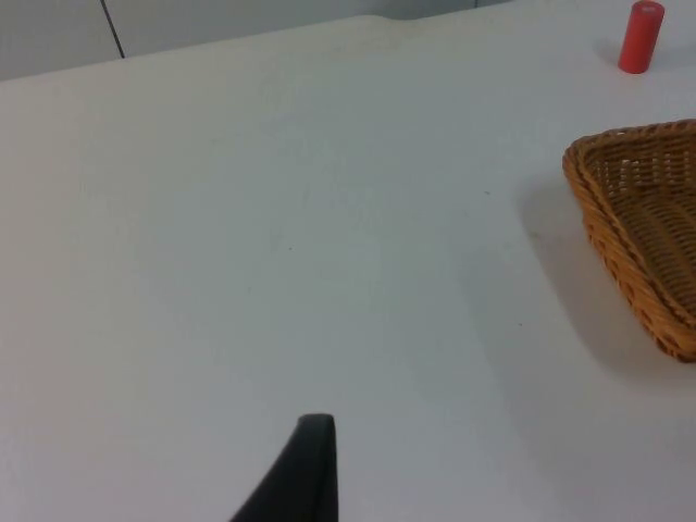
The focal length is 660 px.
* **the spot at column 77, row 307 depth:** 52 centimetres.
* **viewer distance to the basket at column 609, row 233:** 45 centimetres.
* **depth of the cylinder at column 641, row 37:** 64 centimetres.
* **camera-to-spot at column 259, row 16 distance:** 76 centimetres.
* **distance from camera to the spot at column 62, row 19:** 72 centimetres.
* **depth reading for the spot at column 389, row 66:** 71 centimetres.
